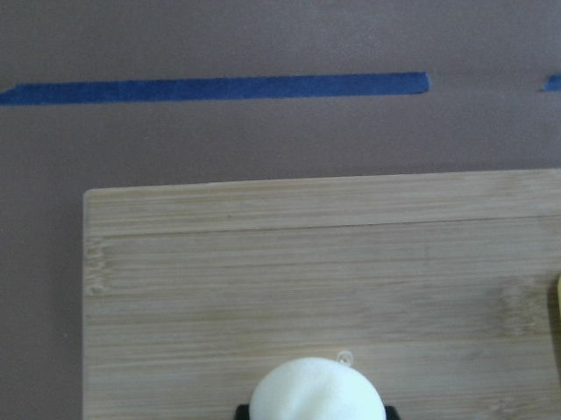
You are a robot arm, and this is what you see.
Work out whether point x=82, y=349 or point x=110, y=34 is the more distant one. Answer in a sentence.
In this photo, of point x=82, y=349 and point x=110, y=34, the more distant one is point x=110, y=34.
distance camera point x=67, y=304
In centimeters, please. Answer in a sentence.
Point x=67, y=304 appears at a camera distance of 17.2 cm.
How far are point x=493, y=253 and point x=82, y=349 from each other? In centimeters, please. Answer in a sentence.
The vector from point x=493, y=253 to point x=82, y=349 has a length of 16.4 cm.
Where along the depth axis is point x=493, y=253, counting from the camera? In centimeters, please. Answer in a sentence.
The camera sees point x=493, y=253 at a depth of 16.0 cm.
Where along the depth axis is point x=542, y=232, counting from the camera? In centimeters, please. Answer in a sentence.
Measured from the camera, point x=542, y=232 is 16.1 cm away.
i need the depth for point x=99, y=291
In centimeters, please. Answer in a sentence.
Point x=99, y=291 is at a depth of 15.7 cm.
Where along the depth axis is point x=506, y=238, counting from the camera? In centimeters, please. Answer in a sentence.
The distance from the camera to point x=506, y=238 is 16.1 cm.
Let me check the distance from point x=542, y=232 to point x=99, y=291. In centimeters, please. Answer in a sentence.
As the crow flies, point x=542, y=232 to point x=99, y=291 is 17.5 cm.
